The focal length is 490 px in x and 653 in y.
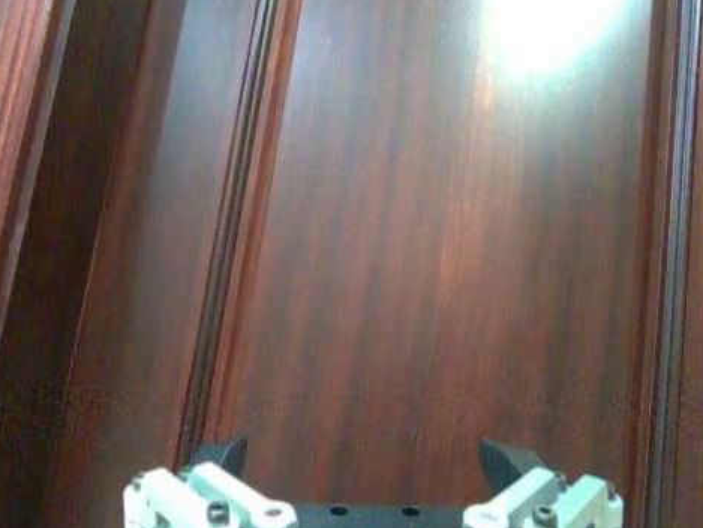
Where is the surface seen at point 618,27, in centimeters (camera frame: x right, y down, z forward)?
(24.9, -16.5, 46.8)

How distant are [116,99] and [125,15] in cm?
5.3

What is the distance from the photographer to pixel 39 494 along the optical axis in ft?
1.194

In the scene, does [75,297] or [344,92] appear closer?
[75,297]

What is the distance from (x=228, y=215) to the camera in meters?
0.439

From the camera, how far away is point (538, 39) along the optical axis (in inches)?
18.43

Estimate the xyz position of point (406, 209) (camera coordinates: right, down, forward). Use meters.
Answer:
(0.049, -0.037, 0.444)

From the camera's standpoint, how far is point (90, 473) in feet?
1.284

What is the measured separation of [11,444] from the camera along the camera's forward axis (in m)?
0.336

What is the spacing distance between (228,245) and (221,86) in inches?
4.46

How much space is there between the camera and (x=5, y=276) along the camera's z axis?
329 mm

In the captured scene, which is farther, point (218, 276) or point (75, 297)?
point (218, 276)

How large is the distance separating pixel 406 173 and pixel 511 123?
10.3 cm

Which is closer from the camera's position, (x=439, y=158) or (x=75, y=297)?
(x=75, y=297)

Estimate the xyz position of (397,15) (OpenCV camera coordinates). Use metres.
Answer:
(0.043, -0.178, 0.474)

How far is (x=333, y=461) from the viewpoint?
16.14 inches

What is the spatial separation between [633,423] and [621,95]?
22.2cm

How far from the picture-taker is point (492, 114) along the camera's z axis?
1.502 ft

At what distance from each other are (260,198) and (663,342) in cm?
36.5

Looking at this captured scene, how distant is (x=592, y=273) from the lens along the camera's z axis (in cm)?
43.2

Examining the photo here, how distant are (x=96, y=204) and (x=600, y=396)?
1.435ft
